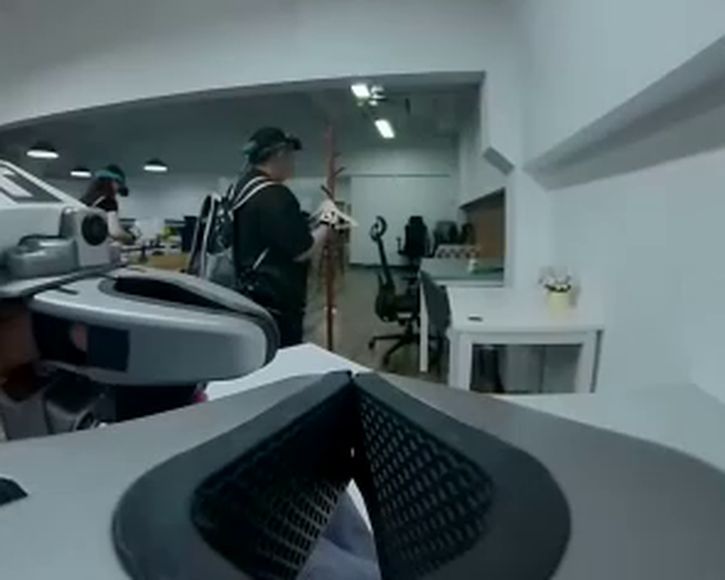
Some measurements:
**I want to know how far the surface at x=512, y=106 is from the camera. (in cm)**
I'd say 200.2 centimetres.

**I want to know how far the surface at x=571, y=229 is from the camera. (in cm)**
I'd say 169.1 centimetres.

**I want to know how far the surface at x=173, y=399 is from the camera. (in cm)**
I'd say 15.5 centimetres.

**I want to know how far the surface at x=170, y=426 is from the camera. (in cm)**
I'd say 7.9 centimetres.

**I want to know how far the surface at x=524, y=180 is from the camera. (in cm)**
I'd say 204.6 centimetres.

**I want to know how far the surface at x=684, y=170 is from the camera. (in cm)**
I'd say 76.6 centimetres.

